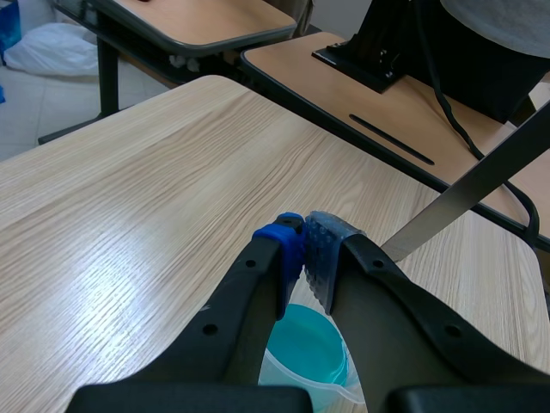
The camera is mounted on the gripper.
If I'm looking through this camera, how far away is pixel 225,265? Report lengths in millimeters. Approximately 334 millimeters
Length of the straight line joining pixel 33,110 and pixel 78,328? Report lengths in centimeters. Approximately 168.3 centimeters
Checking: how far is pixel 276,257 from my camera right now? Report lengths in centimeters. Approximately 9.6 centimeters
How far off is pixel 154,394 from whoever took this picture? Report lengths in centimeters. Approximately 4.3 centimeters
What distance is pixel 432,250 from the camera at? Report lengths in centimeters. Approximately 43.8 centimeters
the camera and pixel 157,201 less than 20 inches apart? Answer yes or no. Yes
